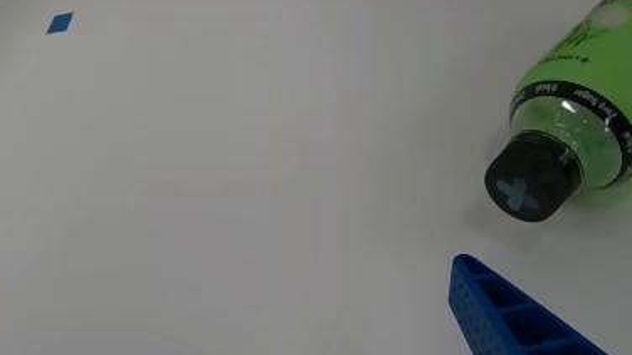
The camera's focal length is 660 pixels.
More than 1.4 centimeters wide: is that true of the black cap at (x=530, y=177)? Yes
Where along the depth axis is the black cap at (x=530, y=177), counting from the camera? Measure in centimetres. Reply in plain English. It's 25.5 centimeters away.
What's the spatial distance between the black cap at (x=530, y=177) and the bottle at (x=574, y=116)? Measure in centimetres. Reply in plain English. Straight line: 3.4 centimeters.
